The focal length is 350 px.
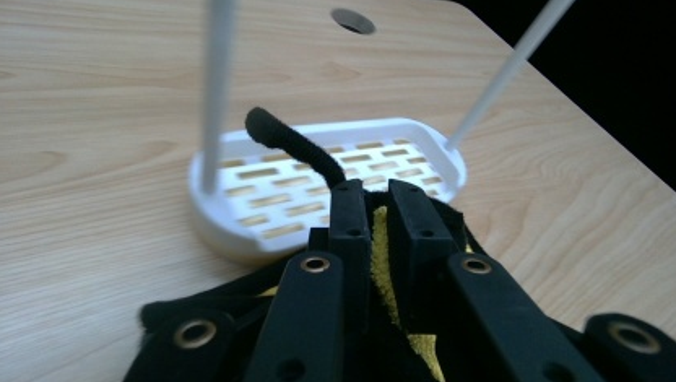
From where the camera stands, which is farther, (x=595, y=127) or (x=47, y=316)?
(x=595, y=127)

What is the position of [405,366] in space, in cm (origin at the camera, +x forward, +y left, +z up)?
(8.1, -1.6, -4.1)

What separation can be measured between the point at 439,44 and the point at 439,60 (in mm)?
41

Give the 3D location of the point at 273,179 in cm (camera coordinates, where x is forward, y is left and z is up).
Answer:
(18.8, 3.4, 0.6)

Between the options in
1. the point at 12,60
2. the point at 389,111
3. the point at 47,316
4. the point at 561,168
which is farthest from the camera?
the point at 561,168

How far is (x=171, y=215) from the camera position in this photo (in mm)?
170

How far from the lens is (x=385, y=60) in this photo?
0.340 meters

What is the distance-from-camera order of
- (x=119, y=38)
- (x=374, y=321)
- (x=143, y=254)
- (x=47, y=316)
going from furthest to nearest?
(x=119, y=38) → (x=143, y=254) → (x=47, y=316) → (x=374, y=321)

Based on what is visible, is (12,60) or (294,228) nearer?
(294,228)

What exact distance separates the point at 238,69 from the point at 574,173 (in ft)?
1.011

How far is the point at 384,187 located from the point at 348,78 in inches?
5.00

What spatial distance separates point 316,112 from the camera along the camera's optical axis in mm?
254

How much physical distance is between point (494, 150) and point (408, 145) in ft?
0.338

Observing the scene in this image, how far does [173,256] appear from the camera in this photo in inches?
6.24

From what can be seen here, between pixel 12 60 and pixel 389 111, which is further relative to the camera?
pixel 389 111

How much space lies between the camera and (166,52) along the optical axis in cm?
24.3

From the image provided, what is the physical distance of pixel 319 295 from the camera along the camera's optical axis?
62 millimetres

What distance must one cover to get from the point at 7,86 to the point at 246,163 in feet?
0.429

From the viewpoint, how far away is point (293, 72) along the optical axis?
0.277 meters

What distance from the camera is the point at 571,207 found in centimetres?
28.7

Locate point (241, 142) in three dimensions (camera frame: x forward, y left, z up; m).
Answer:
(0.179, 0.049, 0.025)

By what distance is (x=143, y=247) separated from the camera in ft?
0.513

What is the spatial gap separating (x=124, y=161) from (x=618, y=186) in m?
0.410
